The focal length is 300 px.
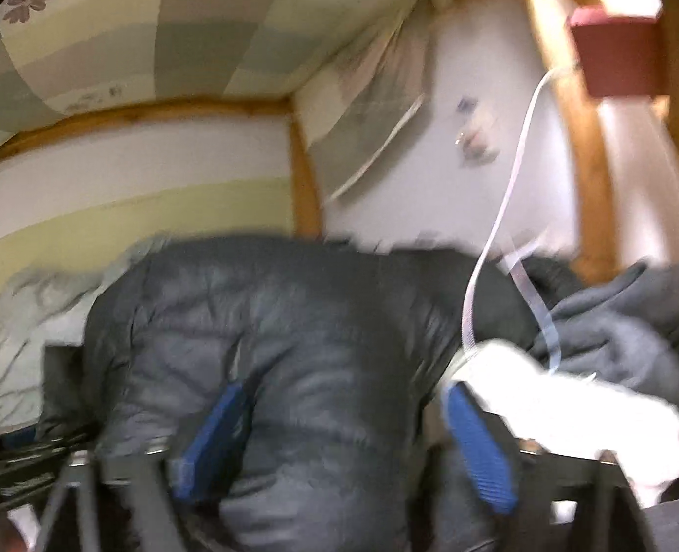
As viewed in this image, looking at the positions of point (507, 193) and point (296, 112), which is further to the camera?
point (296, 112)

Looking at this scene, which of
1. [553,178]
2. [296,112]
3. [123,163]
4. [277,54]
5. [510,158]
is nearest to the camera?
[553,178]

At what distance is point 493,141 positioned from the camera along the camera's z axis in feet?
1.758

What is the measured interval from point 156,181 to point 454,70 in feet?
3.195

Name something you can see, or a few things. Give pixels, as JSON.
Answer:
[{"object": "ribbon", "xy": [535, 297]}]

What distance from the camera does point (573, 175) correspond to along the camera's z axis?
0.405m

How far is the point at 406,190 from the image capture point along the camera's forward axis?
78.5 centimetres

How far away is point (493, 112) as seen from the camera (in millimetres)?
515

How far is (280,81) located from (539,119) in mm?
799

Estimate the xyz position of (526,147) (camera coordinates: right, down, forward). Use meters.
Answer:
(0.366, -0.262, 0.478)

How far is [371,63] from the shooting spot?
64.5cm

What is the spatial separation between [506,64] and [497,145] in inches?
7.50

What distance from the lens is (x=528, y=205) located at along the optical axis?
509 millimetres

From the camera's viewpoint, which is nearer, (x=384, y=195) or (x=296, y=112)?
(x=384, y=195)

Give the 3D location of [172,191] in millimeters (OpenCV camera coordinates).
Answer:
(-586, -308, 929)

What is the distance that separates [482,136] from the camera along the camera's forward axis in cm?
55.6

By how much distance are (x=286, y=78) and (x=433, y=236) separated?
706 millimetres

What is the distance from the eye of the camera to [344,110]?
2.588ft
